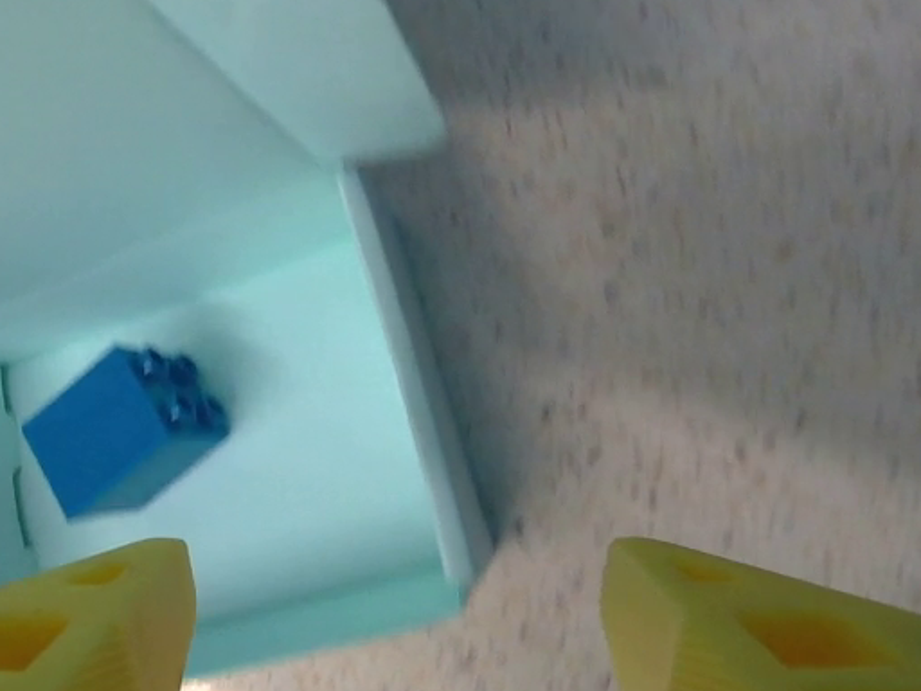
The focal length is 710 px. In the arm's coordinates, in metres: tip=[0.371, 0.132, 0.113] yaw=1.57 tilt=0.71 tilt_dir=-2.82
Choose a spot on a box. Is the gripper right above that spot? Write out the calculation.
Box: pixel (101, 101)
Going straight down, the gripper lands at: (473, 527)
Error right in the image ≈ -0.051 m
Error up in the image ≈ 0.076 m
Image right, in the arm's axes = (cos(yaw), sin(yaw)) = (cos(1.57), sin(1.57)) = (0.001, 1.000)
Image up, in the arm's axes = (-sin(yaw), cos(yaw)) = (-1.000, 0.001)
Move = error right × image right + error up × image up = -0.051 × (0.001, 1.000) + 0.076 × (-1.000, 0.001) = (-0.076, -0.051) m
Target = tip + move = (0.371, 0.132) + (-0.076, -0.051) = (0.295, 0.081) m
Distance to move = √((-0.076)² + (-0.051)²) = 0.092 m
Lined up (within 0.02 m)? 0.092 ≥ 0.02, so no
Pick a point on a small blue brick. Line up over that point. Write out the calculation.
Small blue brick: pixel (137, 420)
Going straight down, the gripper lands at: (473, 527)
Error right in the image ≈ -0.088 m
Error up in the image ≈ 0.026 m
Image right, in the arm's axes = (cos(yaw), sin(yaw)) = (cos(1.57), sin(1.57)) = (0.001, 1.000)
Image up, in the arm's axes = (-sin(yaw), cos(yaw)) = (-1.000, 0.001)
Move = error right × image right + error up × image up = -0.088 × (0.001, 1.000) + 0.026 × (-1.000, 0.001) = (-0.026, -0.088) m
Target = tip + move = (0.371, 0.132) + (-0.026, -0.088) = (0.345, 0.044) m
Distance to move = √((-0.026)² + (-0.088)²) = 0.092 m
Lined up already (within 0.02 m)? 0.092 ≥ 0.02, so no
